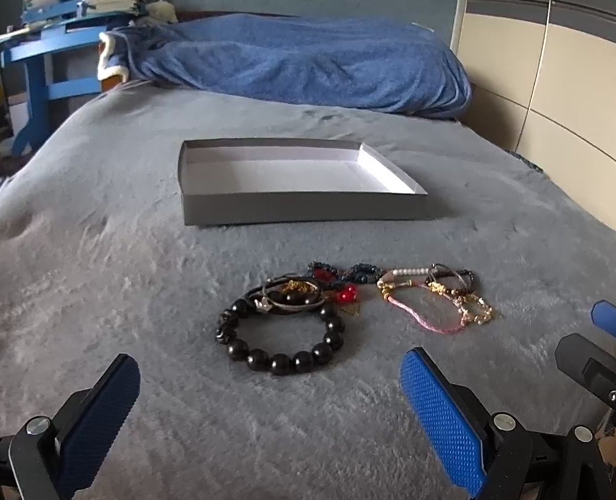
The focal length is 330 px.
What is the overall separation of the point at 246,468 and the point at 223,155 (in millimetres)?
425

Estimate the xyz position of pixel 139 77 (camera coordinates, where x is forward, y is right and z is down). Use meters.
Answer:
(0.903, -0.555, -0.604)

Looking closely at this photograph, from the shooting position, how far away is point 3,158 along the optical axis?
1183 millimetres

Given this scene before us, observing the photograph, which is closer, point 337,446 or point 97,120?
point 337,446

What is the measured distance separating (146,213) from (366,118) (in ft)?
2.503

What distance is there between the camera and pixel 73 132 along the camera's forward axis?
51.1 centimetres

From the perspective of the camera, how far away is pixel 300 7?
1521 mm

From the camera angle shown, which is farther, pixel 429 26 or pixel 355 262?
pixel 429 26

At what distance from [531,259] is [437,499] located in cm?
36.5

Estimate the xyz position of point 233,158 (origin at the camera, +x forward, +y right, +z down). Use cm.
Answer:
(47.5, -11.0, -13.9)

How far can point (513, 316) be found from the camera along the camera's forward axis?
279 mm

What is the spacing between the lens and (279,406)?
0.584ft

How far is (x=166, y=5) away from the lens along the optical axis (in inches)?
49.79

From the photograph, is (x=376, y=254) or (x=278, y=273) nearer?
(x=278, y=273)

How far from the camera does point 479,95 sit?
166.6 cm

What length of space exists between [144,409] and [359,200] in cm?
29.5

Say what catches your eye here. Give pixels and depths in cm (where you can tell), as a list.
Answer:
- grey bed cover [57, 285]: 21.6 cm
- flat grey box [297, 211]: 34.6 cm
- black bead bracelet [281, 333]
- blue blanket [297, 62]: 102.2 cm

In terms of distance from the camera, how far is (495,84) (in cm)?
152.1
